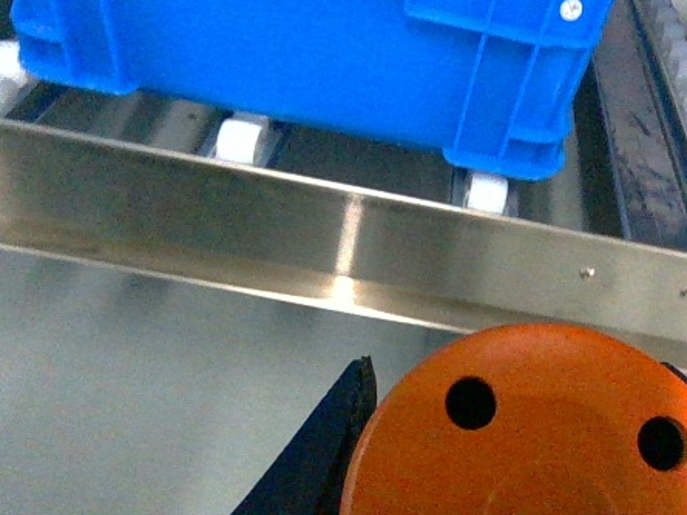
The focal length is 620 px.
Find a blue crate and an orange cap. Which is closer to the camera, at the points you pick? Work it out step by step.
Blue crate: at (385, 14), depth: about 28.2 cm
Orange cap: at (542, 483), depth: about 6.6 cm
Comparison: 6.6 < 28.2
Closer to the camera: orange cap
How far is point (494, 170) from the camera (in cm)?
33.8
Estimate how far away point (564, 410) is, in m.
0.068
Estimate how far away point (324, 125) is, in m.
0.332
